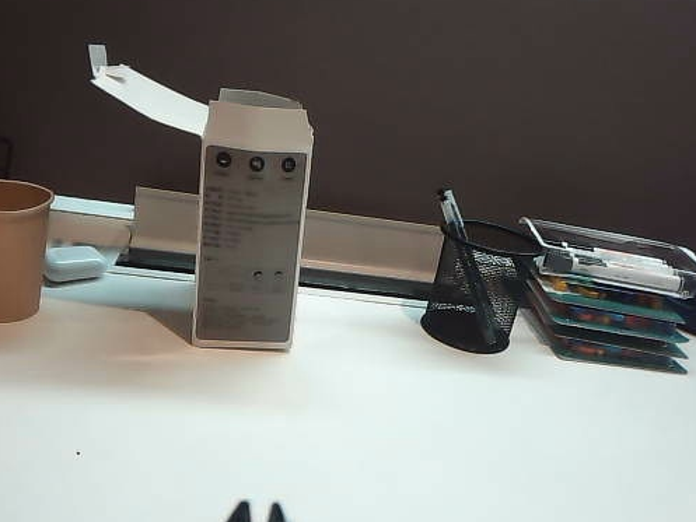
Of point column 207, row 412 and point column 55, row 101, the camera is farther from point column 55, row 101.
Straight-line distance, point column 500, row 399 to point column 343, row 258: 28.6 centimeters.
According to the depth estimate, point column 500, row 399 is 50.2 centimeters from the camera.
